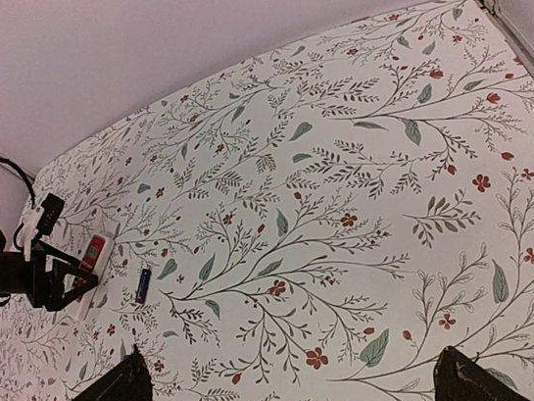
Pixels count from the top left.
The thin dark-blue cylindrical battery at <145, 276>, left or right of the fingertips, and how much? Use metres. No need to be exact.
left: 0.17
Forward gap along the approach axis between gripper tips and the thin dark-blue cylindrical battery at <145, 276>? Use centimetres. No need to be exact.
24
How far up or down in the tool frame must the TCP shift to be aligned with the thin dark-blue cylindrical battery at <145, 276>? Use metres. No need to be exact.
down: 0.15
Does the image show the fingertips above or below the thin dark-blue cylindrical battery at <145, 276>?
below
